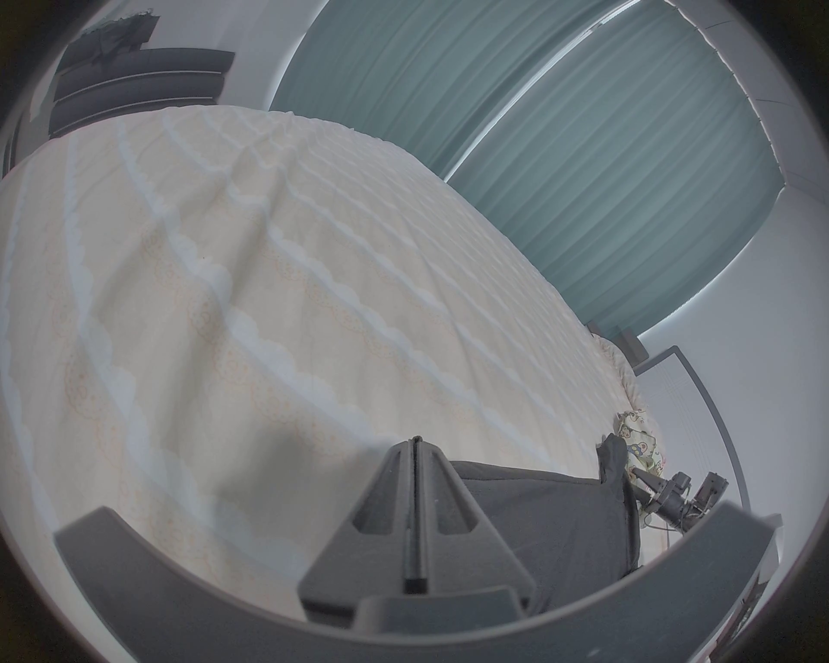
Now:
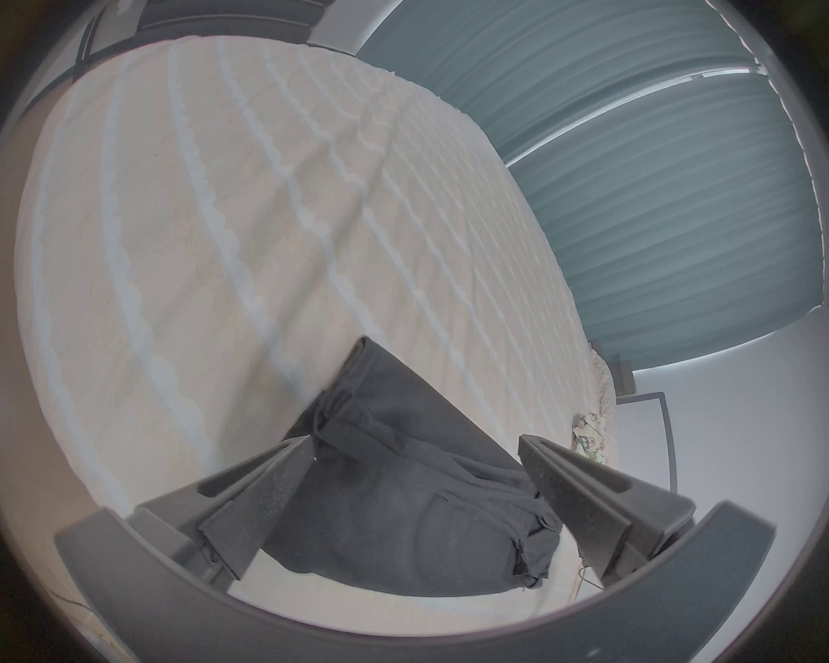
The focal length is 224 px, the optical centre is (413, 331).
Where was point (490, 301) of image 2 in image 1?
[493, 364]
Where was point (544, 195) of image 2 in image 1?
[492, 198]
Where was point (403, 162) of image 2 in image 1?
[308, 209]
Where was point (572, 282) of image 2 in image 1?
[548, 274]
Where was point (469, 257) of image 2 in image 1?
[444, 314]
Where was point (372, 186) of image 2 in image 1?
[249, 266]
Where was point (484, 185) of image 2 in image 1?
[430, 206]
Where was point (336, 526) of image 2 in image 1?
out of view
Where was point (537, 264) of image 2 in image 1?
[517, 274]
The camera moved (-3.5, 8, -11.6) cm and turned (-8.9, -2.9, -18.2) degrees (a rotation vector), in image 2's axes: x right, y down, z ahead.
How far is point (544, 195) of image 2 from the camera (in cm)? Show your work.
Same point in image 1: (492, 198)
Lens distortion: too large to triangulate
Depth by eye ≈ 119.8 cm
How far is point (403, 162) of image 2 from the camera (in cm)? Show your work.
Same point in image 1: (308, 209)
Lens distortion: too large to triangulate
Depth by eye ≈ 30.4 cm
